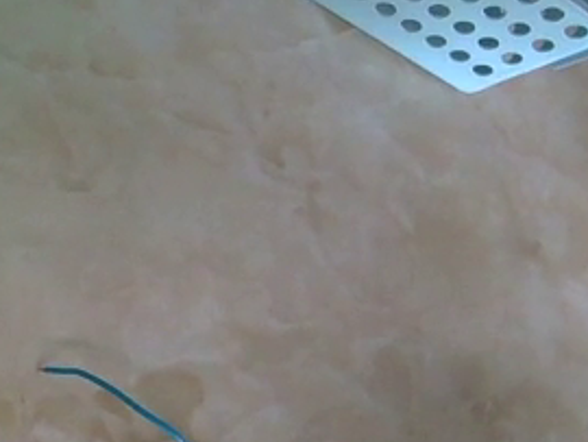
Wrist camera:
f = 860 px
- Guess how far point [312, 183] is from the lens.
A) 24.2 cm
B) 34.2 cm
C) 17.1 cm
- B) 34.2 cm
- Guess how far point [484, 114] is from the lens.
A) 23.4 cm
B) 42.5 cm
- B) 42.5 cm
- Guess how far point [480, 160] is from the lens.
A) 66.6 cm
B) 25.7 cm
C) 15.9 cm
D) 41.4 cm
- D) 41.4 cm
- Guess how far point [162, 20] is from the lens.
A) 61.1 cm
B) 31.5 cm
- B) 31.5 cm
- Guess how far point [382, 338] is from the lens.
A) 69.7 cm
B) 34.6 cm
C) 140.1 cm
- B) 34.6 cm
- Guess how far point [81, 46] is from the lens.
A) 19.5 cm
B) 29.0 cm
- B) 29.0 cm
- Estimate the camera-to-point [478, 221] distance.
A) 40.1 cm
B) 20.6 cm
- A) 40.1 cm
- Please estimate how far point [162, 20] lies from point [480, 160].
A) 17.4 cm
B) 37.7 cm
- A) 17.4 cm
